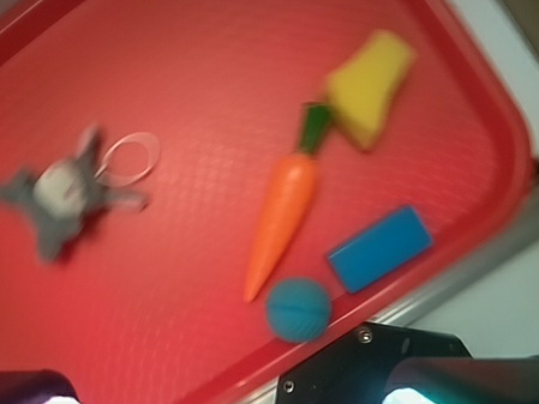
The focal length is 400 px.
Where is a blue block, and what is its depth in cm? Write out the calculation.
Position in the image: (400, 236)
Edges: (337, 275), (422, 223)
Size in pixels = sqrt((422 - 337)^2 + (275 - 223)^2) = 100 px
Physical size ≈ 6.2 cm
Depth = focal length * physical size / size in pixels = 400 * 6.2 / 100 = 24.8 cm
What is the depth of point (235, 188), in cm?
26.8
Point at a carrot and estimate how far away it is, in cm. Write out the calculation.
Position in the image: (295, 173)
Edges: (264, 283), (316, 103)
Size in pixels = sqrt((316 - 264)^2 + (283 - 103)^2) = 187 px
Physical size ≈ 11.8 cm
Depth = focal length * physical size / size in pixels = 400 * 11.8 / 187 = 25.2 cm
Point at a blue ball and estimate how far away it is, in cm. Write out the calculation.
Position in the image: (299, 307)
Edges: (298, 278), (298, 342)
Size in pixels = 342 - 278 = 64 px
Physical size ≈ 3.8 cm
Depth = focal length * physical size / size in pixels = 400 * 3.8 / 64 = 23.8 cm
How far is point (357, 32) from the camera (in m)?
0.255
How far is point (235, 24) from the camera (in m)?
0.262
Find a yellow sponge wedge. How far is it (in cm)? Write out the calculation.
Position in the image: (363, 86)
Edges: (342, 130), (387, 31)
Size in pixels = sqrt((387 - 342)^2 + (130 - 31)^2) = 109 px
Physical size ≈ 6.2 cm
Depth = focal length * physical size / size in pixels = 400 * 6.2 / 109 = 22.8 cm
